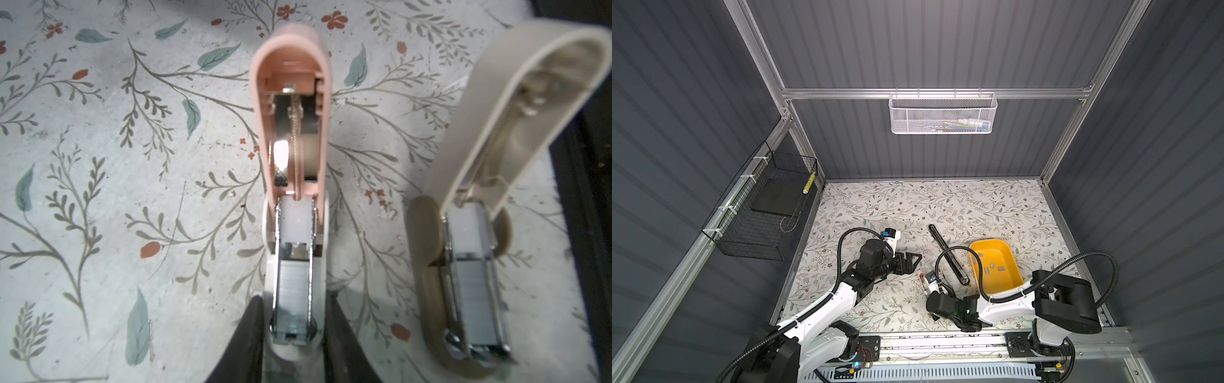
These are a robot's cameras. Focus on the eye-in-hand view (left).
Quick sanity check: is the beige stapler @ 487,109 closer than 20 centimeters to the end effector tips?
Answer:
Yep.
